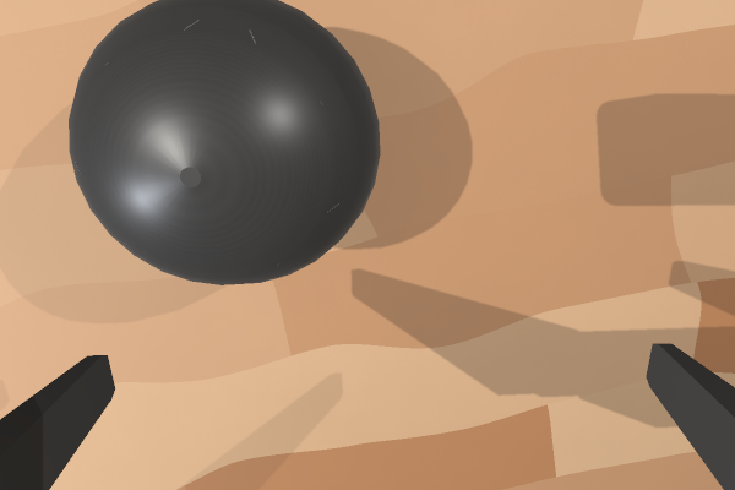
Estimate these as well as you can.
**what move, relative to the hand itself, reaches the ball
Answer in a sentence.**
Go 0.027 meters to the left, 0.045 meters up and 0.004 meters forward.

**Let me know if point 347,358 or point 39,151 is nearer to the fingertips. Tell me briefly.**
closer: point 347,358

**The gripper needs to line up with point 246,74; what side-to-side move does that take? Tell me briefly.**
0.024 meters to the left, more or less.

**Robot, how far forward along the approach axis is point 246,74 from your fingertips? Tell me briefly.**
About 0.010 meters.

